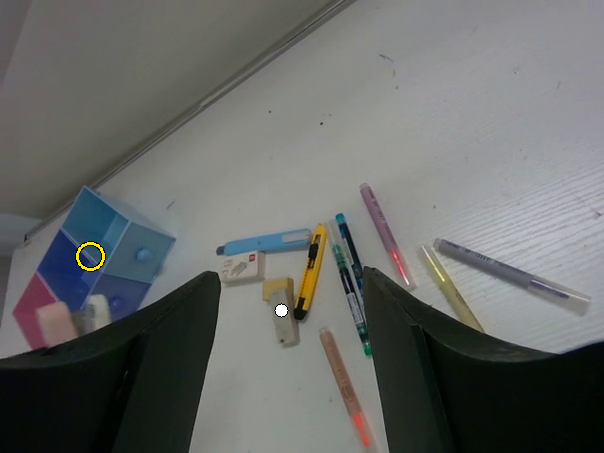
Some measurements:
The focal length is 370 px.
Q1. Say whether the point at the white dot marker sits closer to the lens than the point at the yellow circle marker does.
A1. yep

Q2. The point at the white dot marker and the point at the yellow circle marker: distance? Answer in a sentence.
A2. A straight line from the point at the white dot marker to the point at the yellow circle marker would be 303 millimeters long.

